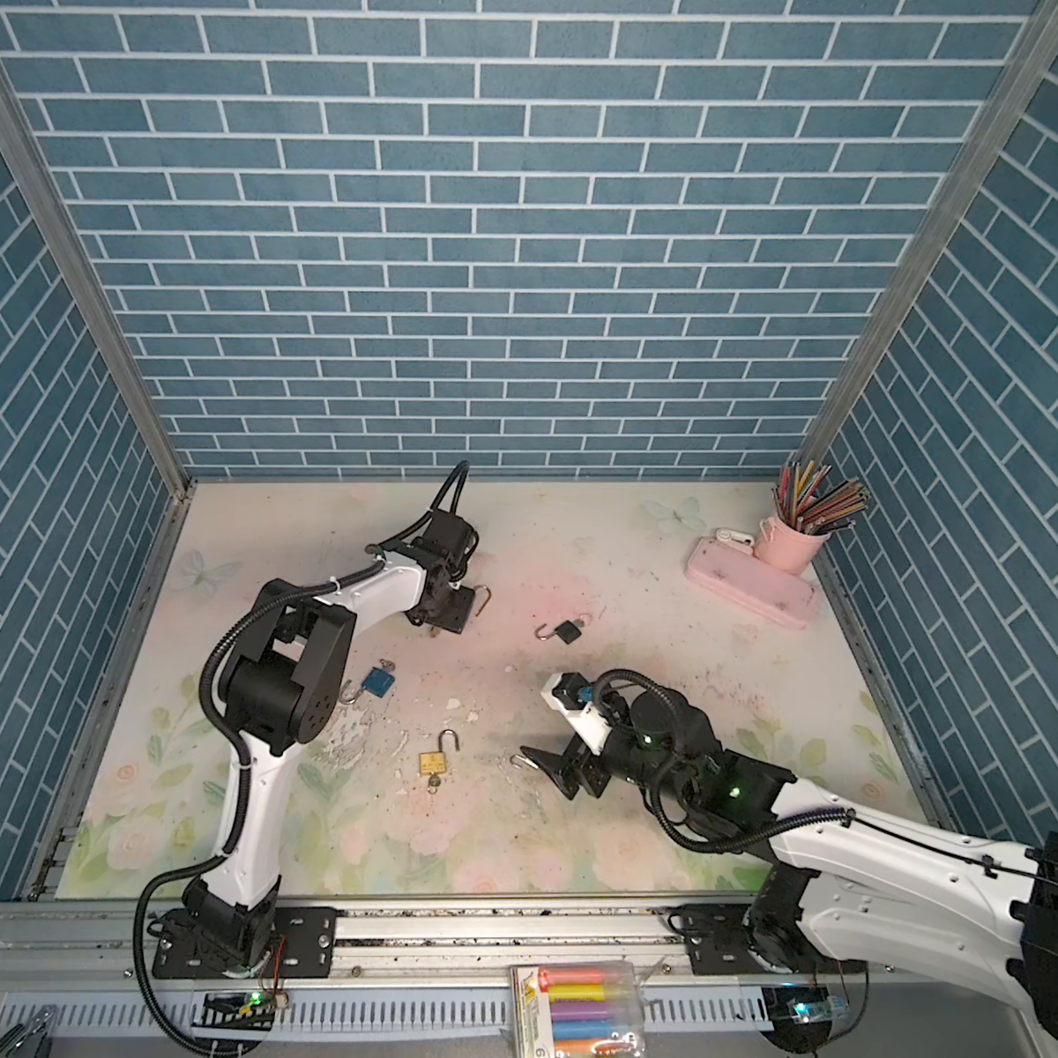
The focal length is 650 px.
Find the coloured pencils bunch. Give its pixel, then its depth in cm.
(805, 495), 106.0 cm
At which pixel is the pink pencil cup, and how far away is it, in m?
(795, 553), 1.058 m
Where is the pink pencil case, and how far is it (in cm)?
(738, 575), 107.6 cm
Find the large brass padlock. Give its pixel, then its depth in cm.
(430, 763), 88.6 cm
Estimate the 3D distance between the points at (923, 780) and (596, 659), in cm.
49.0
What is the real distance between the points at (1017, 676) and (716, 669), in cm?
35.1
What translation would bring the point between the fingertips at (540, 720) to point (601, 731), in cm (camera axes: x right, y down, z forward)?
5.6, -1.4, -9.3
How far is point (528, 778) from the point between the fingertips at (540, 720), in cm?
12.4
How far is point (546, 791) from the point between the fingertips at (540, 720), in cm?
13.1
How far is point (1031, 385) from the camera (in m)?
0.77
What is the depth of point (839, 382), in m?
1.11
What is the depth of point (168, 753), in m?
0.90
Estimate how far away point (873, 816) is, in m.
0.54
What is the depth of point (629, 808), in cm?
85.5
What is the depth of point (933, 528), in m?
0.92
